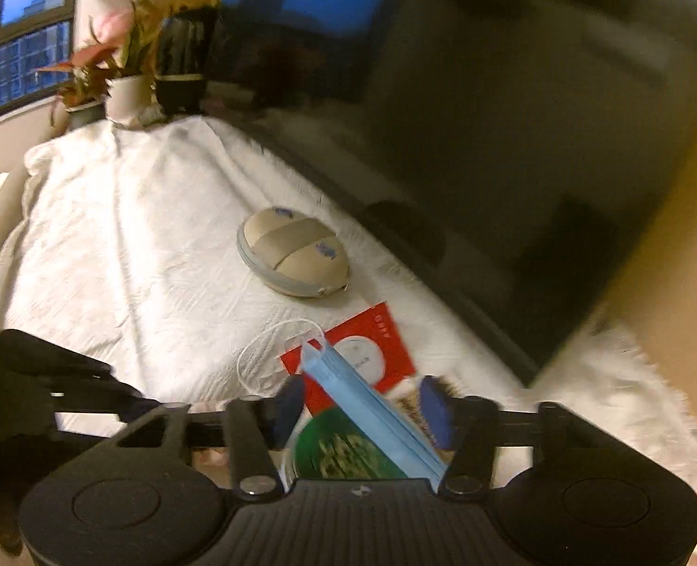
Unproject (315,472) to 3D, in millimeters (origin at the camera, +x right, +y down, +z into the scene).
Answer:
(-17, 92, 150)

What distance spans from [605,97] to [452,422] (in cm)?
18.5

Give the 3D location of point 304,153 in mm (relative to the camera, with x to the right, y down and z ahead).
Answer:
(-52, -151, 383)

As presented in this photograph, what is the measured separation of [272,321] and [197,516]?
226 mm

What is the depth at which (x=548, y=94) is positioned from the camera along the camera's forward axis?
6.21 inches

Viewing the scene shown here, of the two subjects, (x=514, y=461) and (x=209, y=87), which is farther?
(x=209, y=87)

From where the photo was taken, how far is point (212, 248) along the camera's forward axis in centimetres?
32.5

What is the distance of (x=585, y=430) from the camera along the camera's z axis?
0.216ft

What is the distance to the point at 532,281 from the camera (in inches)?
7.63

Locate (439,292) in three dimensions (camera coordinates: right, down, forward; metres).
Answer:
(0.070, 0.007, 0.258)

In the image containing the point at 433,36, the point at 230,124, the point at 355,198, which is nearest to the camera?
the point at 433,36

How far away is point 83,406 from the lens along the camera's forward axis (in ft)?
0.47

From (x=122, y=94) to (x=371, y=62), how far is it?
2.309ft

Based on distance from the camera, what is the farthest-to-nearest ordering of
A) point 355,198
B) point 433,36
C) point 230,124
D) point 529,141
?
point 230,124
point 355,198
point 433,36
point 529,141

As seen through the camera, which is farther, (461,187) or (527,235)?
(461,187)

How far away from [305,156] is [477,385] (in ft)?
1.00

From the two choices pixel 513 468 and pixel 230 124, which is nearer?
pixel 513 468

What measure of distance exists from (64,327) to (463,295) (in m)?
0.36

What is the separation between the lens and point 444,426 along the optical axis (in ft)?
0.29

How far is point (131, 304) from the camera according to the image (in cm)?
28.3

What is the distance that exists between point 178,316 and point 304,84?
0.929 ft

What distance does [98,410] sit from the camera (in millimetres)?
151

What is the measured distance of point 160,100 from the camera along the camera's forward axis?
66.4 cm
